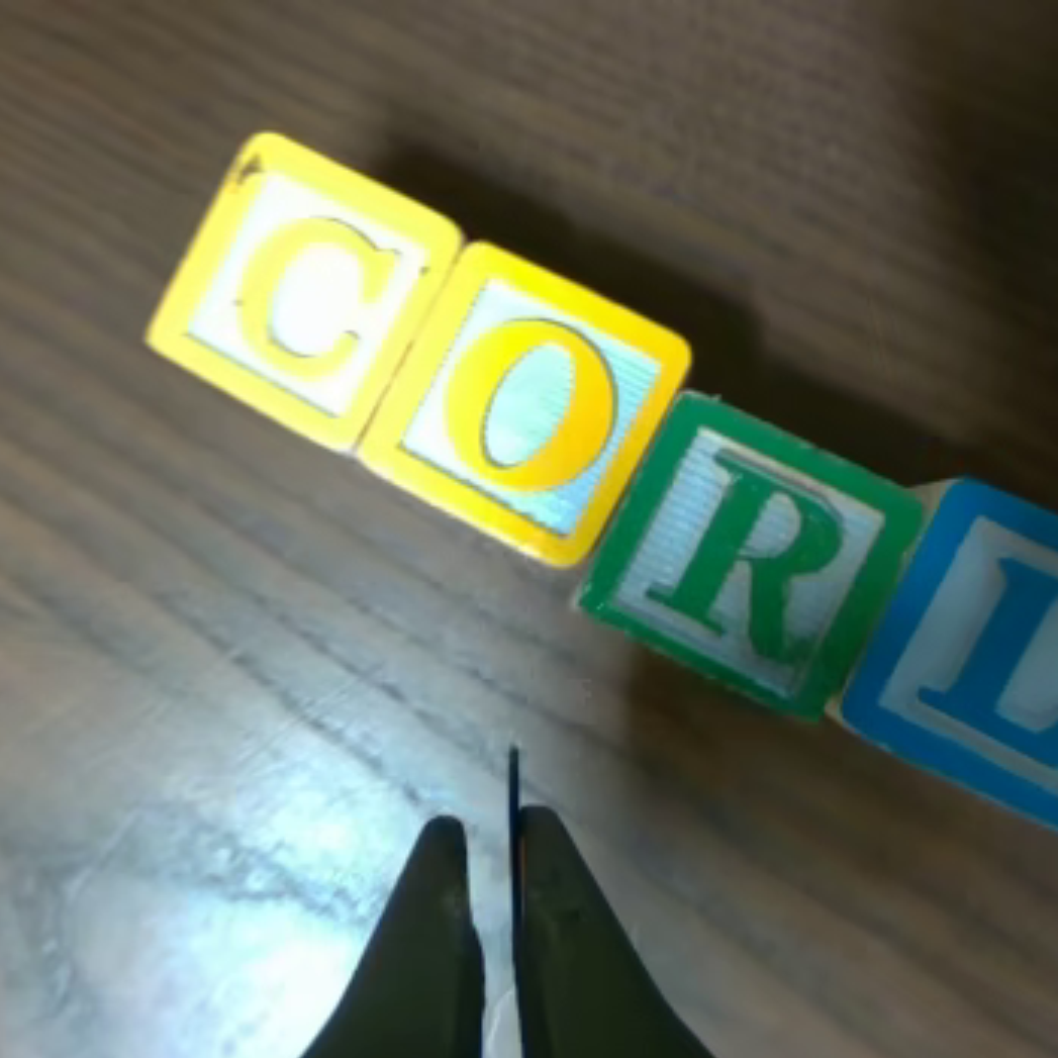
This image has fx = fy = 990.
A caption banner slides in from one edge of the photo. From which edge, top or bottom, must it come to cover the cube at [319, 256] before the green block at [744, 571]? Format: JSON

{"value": "top"}

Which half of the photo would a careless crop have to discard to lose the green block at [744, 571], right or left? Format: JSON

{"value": "right"}

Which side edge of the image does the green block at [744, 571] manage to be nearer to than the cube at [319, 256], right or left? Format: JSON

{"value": "right"}

